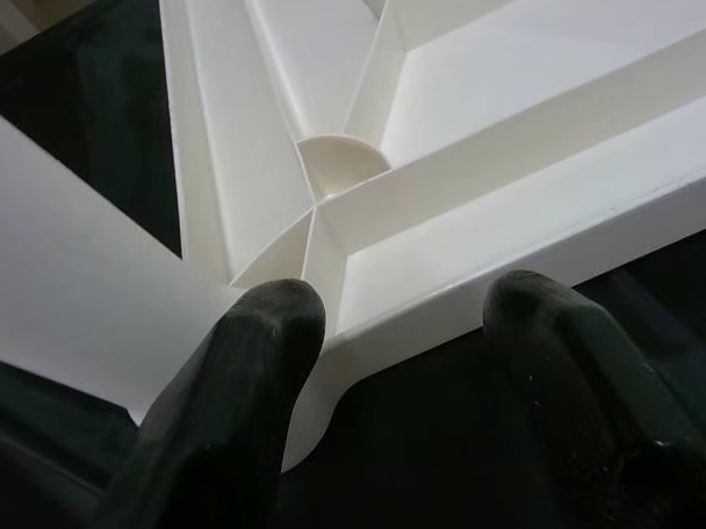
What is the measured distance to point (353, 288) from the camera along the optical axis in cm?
15.3

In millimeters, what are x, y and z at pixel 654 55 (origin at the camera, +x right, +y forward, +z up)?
(91, 140, 63)

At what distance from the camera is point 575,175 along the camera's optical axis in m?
0.149

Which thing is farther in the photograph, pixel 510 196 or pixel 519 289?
pixel 510 196

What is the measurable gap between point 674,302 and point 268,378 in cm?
10.7

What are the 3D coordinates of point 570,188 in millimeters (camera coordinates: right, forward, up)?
(68, 146, 24)

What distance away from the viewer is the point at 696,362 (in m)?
0.108

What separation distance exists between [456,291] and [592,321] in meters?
0.049

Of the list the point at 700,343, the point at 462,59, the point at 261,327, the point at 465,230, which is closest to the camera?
the point at 261,327

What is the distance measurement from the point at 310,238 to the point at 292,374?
7.5 cm

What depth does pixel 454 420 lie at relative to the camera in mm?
118

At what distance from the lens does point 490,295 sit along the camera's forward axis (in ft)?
0.314

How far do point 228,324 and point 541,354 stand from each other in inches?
1.99

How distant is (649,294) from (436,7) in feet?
0.580

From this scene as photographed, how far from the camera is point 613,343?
6.6 cm

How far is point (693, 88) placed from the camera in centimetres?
14.2

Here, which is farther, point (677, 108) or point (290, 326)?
point (677, 108)

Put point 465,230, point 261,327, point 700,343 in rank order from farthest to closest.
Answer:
1. point 465,230
2. point 700,343
3. point 261,327

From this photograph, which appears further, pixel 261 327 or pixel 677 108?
pixel 677 108

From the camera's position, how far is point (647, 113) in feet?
0.484

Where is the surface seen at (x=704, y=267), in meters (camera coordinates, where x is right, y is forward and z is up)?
(0.091, 0.120, -0.001)

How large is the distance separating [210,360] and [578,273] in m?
0.099

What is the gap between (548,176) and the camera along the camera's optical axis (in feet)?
0.501
